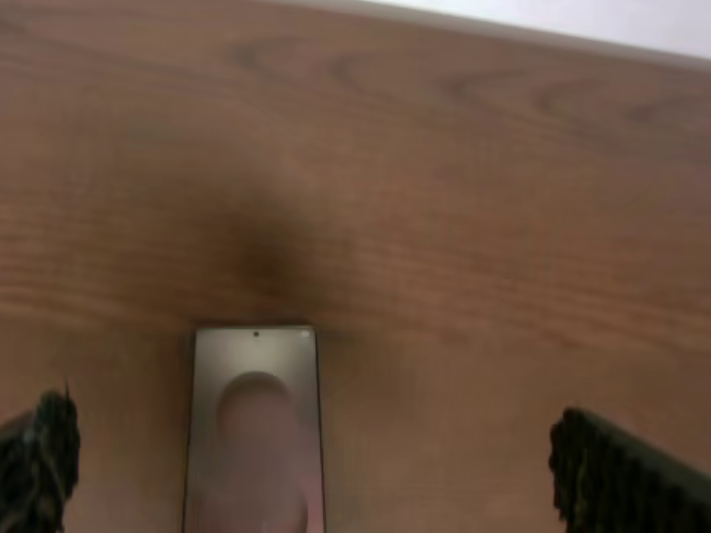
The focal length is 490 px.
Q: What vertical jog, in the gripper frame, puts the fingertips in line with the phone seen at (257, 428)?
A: Down by 143 mm.
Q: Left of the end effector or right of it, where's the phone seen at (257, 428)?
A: Left.
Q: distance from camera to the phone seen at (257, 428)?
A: About 288 mm.
